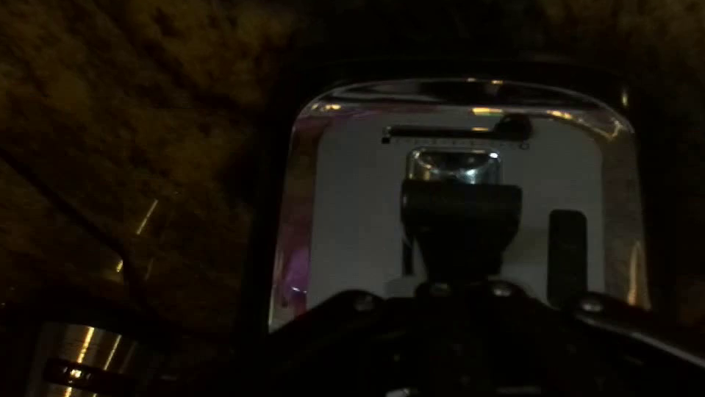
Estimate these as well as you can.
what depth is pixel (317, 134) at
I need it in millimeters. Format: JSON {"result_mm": 213}
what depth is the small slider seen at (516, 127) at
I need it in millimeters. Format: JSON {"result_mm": 207}
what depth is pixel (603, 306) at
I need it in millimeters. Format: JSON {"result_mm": 119}
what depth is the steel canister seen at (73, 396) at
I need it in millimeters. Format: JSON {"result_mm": 490}
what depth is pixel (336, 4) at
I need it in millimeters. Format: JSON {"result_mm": 239}
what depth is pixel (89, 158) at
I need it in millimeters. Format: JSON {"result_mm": 352}
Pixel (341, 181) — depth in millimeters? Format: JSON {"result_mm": 203}
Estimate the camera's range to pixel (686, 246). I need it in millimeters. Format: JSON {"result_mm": 344}
